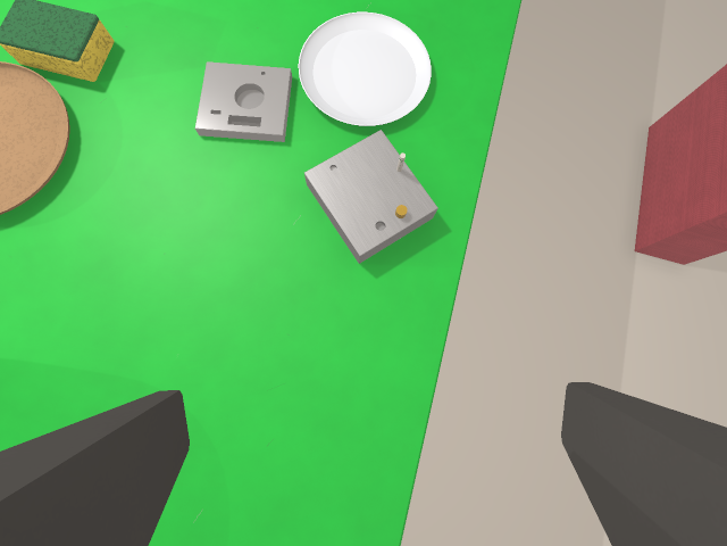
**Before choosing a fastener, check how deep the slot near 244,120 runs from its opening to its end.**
approx. 1.1 cm

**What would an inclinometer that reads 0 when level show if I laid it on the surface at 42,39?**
approx. 0 deg

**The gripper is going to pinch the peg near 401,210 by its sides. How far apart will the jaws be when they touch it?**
approx. 1.1 cm

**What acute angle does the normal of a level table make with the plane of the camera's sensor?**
approx. 76 deg

